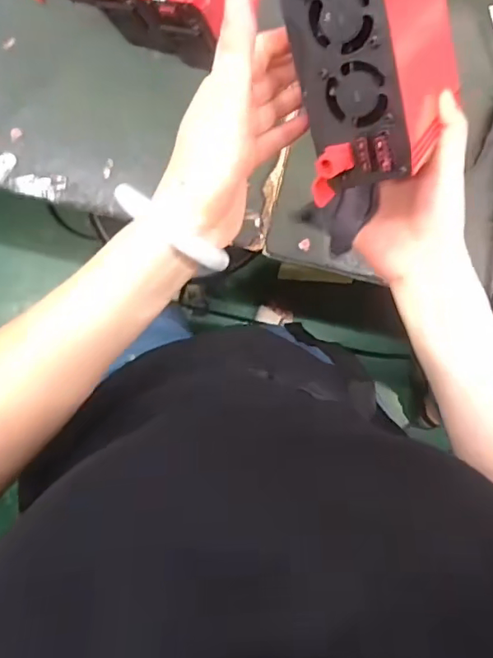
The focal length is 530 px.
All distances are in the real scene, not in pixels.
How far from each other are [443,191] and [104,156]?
0.40 m

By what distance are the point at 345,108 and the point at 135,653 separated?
0.27 m

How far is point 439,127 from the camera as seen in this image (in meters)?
0.34

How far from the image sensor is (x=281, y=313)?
131.9 cm

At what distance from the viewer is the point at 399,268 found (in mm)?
362

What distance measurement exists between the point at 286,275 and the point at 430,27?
959mm

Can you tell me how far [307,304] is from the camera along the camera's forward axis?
1.35 m

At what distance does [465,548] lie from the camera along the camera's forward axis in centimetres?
21.0

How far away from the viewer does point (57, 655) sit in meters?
0.17

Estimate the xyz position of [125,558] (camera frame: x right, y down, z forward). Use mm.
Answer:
(-42, 78, 201)

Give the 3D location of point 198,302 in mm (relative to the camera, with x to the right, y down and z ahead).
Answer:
(-112, -71, 1273)

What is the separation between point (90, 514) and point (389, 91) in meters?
0.25

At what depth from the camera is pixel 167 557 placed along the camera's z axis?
0.20 meters

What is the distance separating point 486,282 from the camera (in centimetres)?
62.3

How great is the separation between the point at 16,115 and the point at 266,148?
398 mm

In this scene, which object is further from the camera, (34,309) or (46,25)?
(46,25)

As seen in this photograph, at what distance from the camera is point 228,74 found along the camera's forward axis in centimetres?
24.5

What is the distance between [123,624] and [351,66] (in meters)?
0.27

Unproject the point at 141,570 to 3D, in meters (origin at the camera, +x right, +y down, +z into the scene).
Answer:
(-0.035, 0.080, 0.197)
